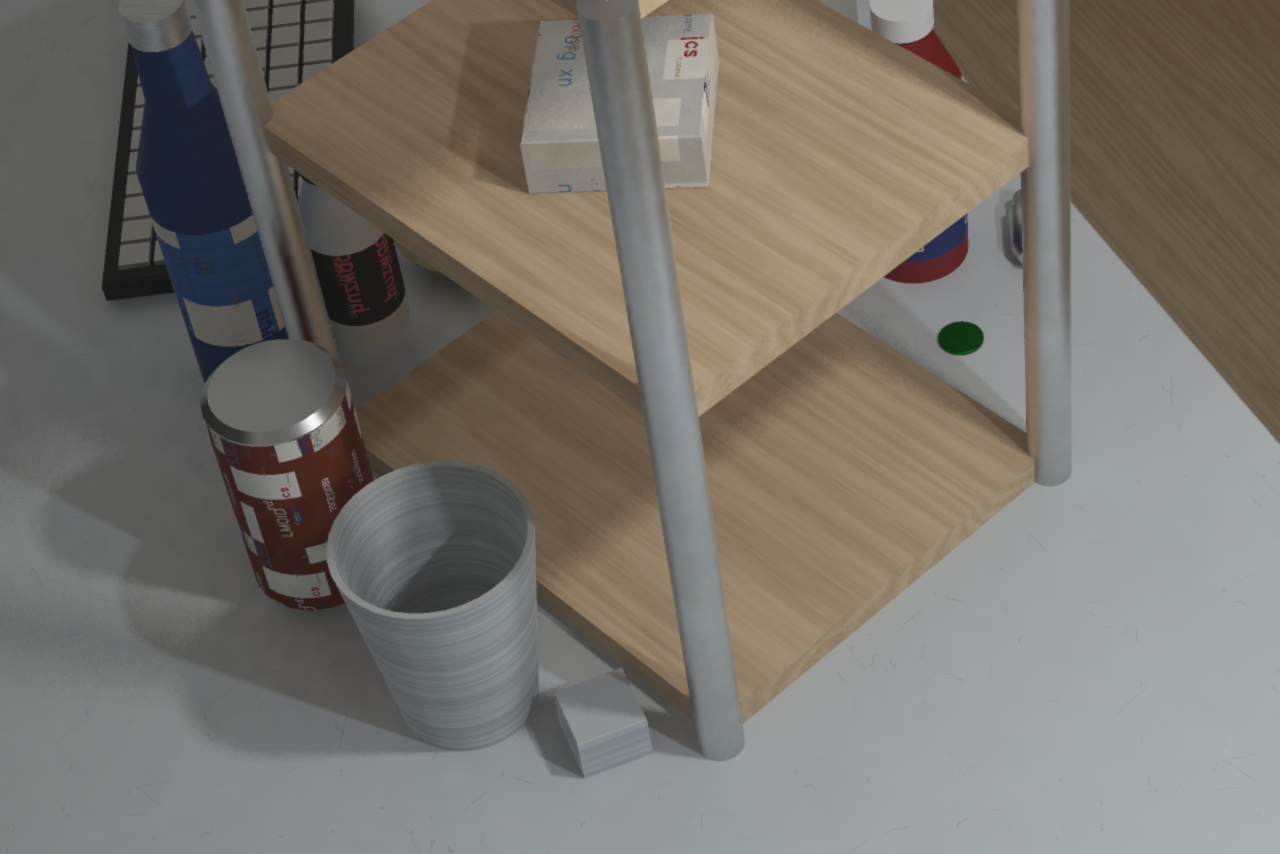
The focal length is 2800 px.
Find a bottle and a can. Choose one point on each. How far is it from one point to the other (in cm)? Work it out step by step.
Bottle: pixel (356, 280), depth ≈ 138.1 cm
Can: pixel (287, 461), depth ≈ 123.5 cm
Gap in the image plane ≈ 8.9 cm
Depth gap = 138.1 − 123.5 = 14.6 cm
Straight-line distance = √(gap in the image plane² + depth gap²) = √(8.9² + 14.6²) = 17.1 cm
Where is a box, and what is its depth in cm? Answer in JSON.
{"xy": [569, 111], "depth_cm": 116.7}
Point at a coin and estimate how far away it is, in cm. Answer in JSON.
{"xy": [960, 338], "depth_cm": 138.6}
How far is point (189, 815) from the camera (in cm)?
123.9
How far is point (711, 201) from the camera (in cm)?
116.1
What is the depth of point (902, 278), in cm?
141.9
